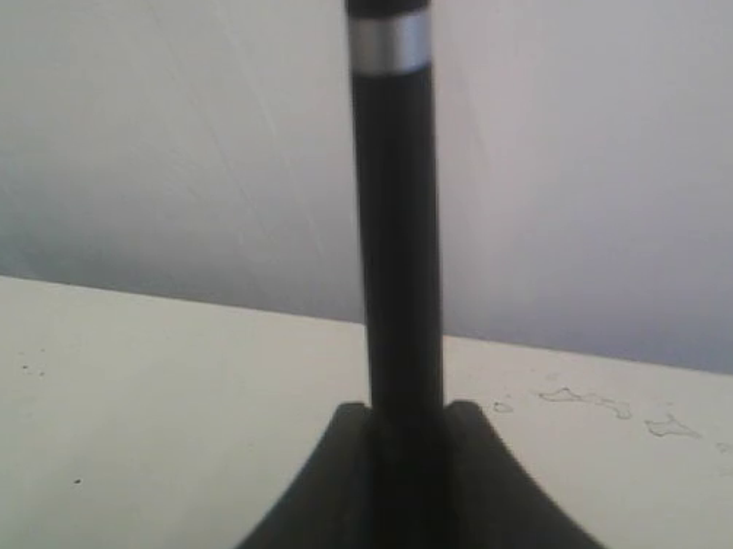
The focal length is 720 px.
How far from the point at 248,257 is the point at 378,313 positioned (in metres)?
0.503

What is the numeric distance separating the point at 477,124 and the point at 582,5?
3.41 inches

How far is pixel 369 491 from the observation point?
0.321ft

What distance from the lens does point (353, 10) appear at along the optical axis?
77 millimetres

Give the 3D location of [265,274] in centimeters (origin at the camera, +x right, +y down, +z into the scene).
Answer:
(-8.1, 0.0, 58.5)

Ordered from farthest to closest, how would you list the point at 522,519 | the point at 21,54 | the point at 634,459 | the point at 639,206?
the point at 21,54 → the point at 639,206 → the point at 634,459 → the point at 522,519

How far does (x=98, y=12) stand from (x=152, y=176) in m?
0.133

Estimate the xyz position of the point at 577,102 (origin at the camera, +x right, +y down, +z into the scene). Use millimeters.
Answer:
(105, -85, 353)

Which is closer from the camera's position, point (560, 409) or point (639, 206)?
point (560, 409)

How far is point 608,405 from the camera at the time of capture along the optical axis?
328 millimetres

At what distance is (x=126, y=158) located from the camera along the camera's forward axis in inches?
22.59

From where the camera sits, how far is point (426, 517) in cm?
9.9

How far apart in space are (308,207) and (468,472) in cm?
42.3

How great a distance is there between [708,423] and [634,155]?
0.135 meters

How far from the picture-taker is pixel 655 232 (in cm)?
38.2

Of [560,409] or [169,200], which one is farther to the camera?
[169,200]

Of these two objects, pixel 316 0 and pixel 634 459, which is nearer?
pixel 634 459

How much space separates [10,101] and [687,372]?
54.6cm

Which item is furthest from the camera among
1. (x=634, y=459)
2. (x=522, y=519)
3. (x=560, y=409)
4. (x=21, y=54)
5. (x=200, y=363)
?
(x=21, y=54)

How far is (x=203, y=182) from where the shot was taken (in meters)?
0.546

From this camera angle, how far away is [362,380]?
0.390 metres

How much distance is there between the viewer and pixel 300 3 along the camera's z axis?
39.5 cm

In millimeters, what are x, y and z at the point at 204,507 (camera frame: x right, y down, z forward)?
(-79, 114, 356)
